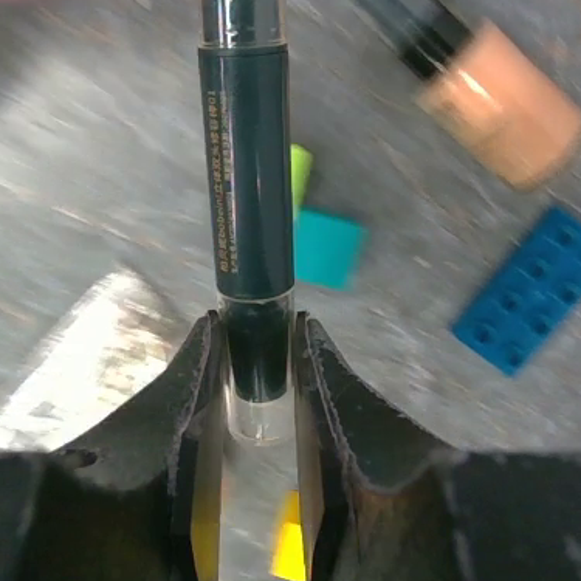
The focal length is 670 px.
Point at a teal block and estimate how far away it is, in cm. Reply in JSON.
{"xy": [329, 237], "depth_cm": 23.9}
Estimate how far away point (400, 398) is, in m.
0.279
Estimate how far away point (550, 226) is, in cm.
25.4
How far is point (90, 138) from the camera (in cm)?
25.6
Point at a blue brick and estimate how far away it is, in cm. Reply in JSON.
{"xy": [561, 257], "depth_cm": 25.6}
